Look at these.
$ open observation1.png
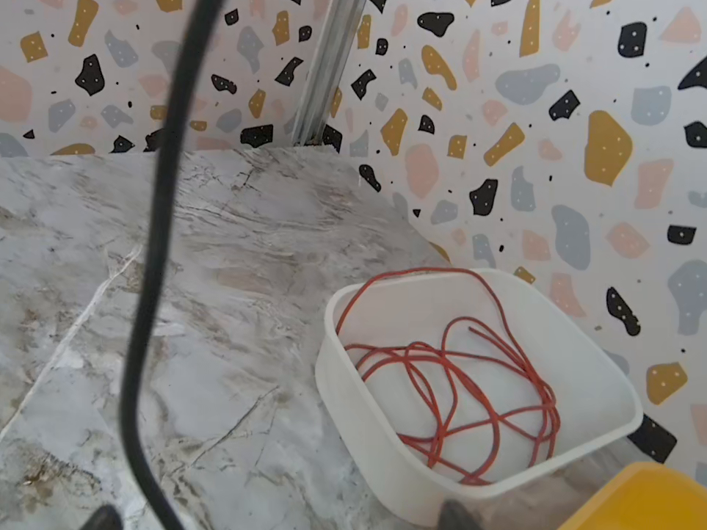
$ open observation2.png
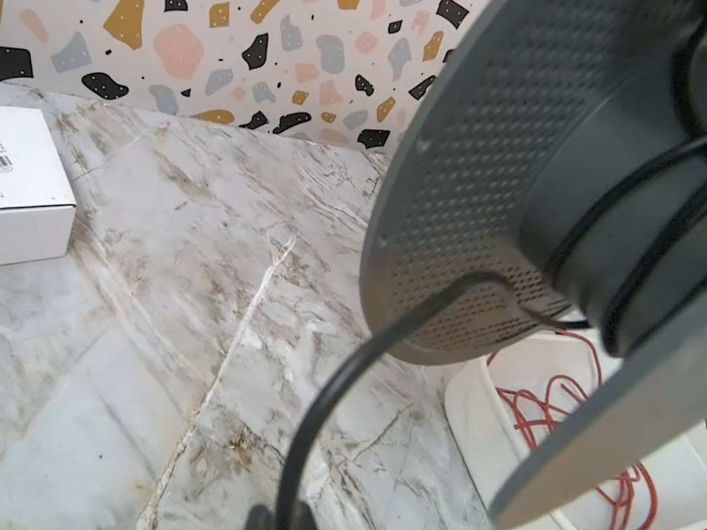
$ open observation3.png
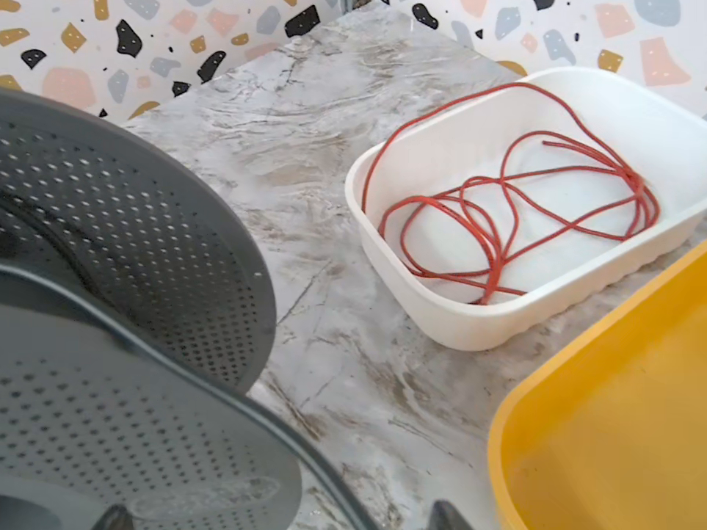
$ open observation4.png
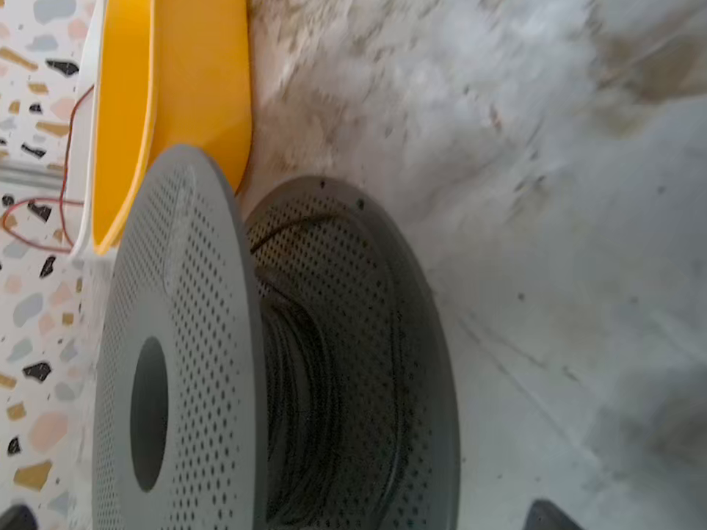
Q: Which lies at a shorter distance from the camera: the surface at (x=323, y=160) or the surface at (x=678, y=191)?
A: The surface at (x=678, y=191)
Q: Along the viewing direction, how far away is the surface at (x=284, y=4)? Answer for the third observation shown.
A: Approximately 26.3in
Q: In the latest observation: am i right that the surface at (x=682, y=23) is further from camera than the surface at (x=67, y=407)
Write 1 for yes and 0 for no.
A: 0
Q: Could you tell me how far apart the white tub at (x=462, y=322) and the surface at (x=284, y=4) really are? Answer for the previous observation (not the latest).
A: Approximately 21.3in
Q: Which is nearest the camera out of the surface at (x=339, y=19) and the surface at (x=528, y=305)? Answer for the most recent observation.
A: The surface at (x=528, y=305)
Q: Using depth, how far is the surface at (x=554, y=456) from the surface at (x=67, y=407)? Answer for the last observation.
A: Approximately 33.7in
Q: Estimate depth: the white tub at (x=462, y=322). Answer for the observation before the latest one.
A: Approximately 12.2in
